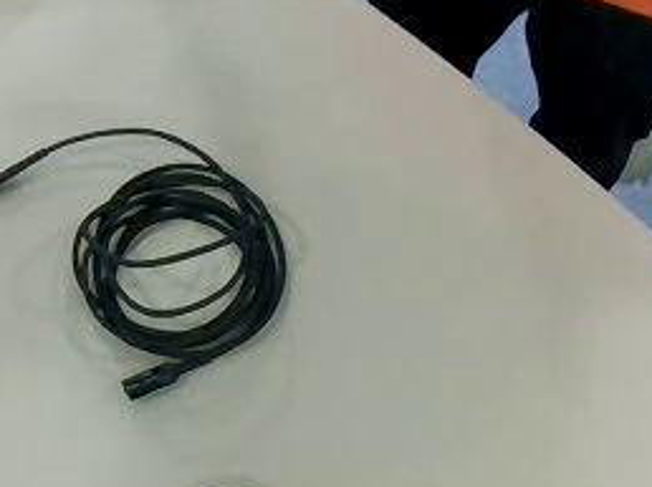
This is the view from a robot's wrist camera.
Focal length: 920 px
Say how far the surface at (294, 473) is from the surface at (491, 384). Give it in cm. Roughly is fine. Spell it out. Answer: Thirteen centimetres
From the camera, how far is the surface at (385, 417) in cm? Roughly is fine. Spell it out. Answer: Fifty-four centimetres
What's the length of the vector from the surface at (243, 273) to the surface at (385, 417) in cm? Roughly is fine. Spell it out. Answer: Twelve centimetres
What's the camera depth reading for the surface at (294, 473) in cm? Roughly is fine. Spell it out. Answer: Fifty-two centimetres
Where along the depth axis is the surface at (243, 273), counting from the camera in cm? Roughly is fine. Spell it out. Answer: Fifty-seven centimetres
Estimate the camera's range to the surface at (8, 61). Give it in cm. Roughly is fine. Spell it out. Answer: Sixty-four centimetres
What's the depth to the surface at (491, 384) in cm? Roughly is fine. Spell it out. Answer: Fifty-six centimetres
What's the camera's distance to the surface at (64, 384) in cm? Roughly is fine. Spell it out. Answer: Fifty-four centimetres
